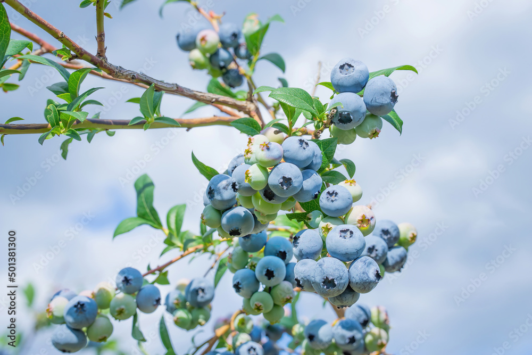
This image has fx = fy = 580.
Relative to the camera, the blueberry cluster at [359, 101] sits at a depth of 22.8 centimeters.
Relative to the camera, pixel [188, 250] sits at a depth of 32.4 centimeters.
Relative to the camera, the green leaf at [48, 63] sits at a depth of 25.6 centimeters.
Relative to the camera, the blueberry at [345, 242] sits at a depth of 21.5 centimeters.
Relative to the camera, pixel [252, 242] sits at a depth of 27.3 centimeters.
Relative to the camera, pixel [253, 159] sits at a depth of 22.4 centimeters.
